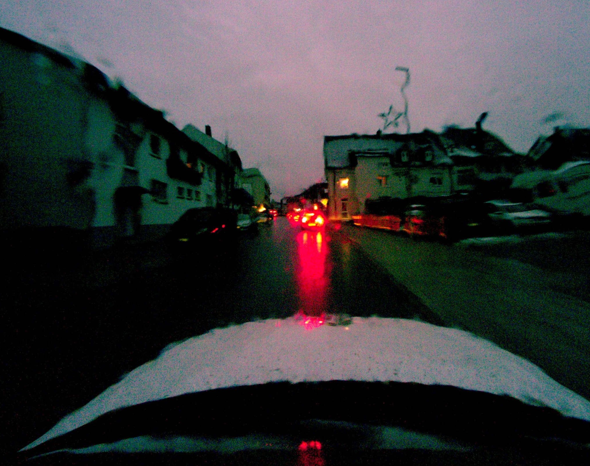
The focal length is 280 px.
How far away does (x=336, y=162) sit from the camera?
34.7 metres

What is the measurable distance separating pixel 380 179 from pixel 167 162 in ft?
78.7

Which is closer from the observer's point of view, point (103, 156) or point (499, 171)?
point (103, 156)

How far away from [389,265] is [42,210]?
13.3 meters

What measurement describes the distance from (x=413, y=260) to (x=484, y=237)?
18.8 ft

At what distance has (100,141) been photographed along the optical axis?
43.9 ft

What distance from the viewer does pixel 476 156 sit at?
3372 cm

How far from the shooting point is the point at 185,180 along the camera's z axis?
22723 mm

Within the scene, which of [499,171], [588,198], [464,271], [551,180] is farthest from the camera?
[499,171]

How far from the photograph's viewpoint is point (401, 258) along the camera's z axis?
8.02m

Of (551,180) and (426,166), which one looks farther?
(426,166)

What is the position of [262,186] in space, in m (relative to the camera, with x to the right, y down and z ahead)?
(-8.05, -12.09, 74.66)

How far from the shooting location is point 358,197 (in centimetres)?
3365

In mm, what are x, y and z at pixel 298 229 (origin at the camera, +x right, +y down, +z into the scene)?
(416, -308, 23454)

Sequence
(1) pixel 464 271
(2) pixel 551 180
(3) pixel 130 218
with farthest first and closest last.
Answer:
(3) pixel 130 218 → (2) pixel 551 180 → (1) pixel 464 271

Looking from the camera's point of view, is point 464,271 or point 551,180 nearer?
point 464,271

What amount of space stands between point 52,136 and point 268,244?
373 inches

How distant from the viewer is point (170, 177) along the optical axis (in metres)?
20.2

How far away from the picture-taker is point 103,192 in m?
13.7

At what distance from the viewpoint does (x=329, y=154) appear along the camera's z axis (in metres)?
35.9

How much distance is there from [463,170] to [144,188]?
3586cm

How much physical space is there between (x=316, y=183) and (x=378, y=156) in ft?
43.1

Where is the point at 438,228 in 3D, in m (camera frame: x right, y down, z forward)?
(6.31, -0.16, 11.57)
